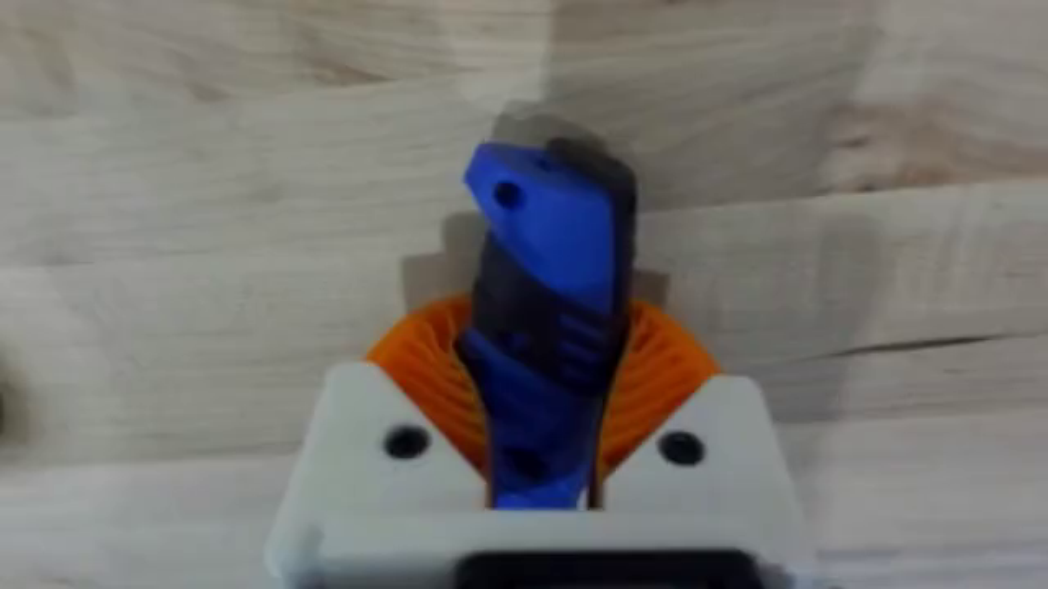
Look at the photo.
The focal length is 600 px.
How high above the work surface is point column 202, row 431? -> It's 0 mm up.
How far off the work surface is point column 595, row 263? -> It's 43 mm up.
